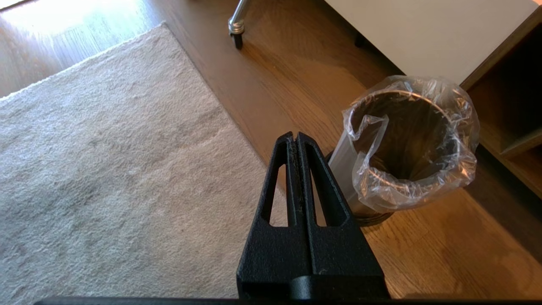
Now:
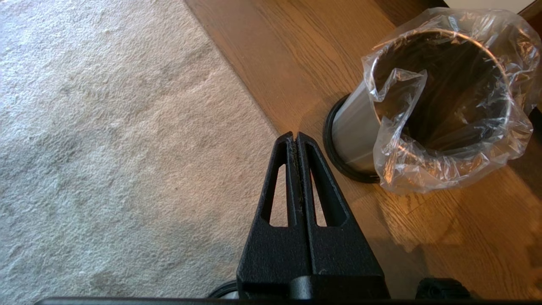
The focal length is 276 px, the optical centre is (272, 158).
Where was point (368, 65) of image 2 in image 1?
[346, 115]
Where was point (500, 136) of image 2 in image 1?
[453, 165]
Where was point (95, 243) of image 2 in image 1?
[99, 284]
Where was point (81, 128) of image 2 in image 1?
[102, 175]
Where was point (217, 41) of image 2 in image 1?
[226, 105]
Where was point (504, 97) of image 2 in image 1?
[452, 137]
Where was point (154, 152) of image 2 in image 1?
[165, 196]
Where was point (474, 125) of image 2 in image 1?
[436, 162]
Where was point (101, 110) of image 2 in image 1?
[122, 160]
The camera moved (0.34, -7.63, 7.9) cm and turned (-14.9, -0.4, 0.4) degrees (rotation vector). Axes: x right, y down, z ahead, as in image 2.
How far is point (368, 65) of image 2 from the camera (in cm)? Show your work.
Match in image 1: (346, 115)
Lens distortion: small
With the camera's turn undone = (346, 115) rotated by (14.9, 0.4, -0.4) degrees = (353, 36)
Parallax in y = 36 - 65 = -29 px
Pixels from centre = 36 - 158 = -122 px
Depth = (focal length * move down - pixels from centre * move ahead) / parallax = (276 * (-7.63) - (-122) * 7.9) / (-29) = (-2105.88 - (-963.8)) / (-29) = -1142.08 / (-29) = 39.4 cm
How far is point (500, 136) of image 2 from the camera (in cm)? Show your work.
Match in image 1: (453, 165)
Lens distortion: small
With the camera's turn undone = (453, 165) rotated by (14.9, 0.4, -0.4) degrees = (461, 91)
Parallax in y = 91 - 136 = -45 px
Pixels from centre = 91 - 158 = -67 px
Depth = (focal length * move down - pixels from centre * move ahead) / parallax = (276 * (-7.63) - (-67) * 7.9) / (-45) = (-2105.88 - (-529.3)) / (-45) = -1576.58 / (-45) = 35.0 cm
